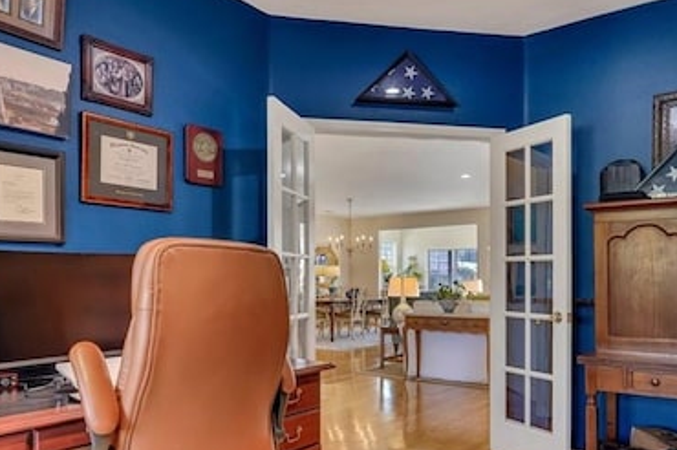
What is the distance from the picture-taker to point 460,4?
128 inches

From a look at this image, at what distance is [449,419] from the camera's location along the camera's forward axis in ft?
14.0

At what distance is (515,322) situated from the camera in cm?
338

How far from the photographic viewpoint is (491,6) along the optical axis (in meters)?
3.26

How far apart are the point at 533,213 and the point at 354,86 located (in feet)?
4.33

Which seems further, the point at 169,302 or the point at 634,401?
the point at 634,401

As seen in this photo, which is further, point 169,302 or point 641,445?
point 641,445

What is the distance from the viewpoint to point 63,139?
2.44 meters

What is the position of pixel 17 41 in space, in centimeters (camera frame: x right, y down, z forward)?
(-120, -68, 233)

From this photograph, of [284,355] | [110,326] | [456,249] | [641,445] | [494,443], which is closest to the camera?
[284,355]

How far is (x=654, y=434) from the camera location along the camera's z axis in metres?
2.83

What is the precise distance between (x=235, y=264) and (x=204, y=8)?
202cm

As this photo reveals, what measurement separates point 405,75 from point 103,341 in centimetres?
231

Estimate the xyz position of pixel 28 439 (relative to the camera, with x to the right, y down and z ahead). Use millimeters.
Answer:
(-835, 588, 1562)

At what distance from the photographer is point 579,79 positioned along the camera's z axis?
340cm

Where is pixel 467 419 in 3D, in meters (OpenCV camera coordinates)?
(1.03, 1.55, 4.27)

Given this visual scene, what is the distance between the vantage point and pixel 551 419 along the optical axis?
305 cm

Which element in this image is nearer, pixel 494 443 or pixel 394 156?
pixel 494 443

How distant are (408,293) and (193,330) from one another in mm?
6257

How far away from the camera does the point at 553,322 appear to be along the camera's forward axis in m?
3.08

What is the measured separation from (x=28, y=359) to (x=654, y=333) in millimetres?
2766

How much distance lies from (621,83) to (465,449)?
2.45 metres

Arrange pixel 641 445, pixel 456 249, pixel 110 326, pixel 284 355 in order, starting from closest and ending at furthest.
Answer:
pixel 284 355 → pixel 110 326 → pixel 641 445 → pixel 456 249
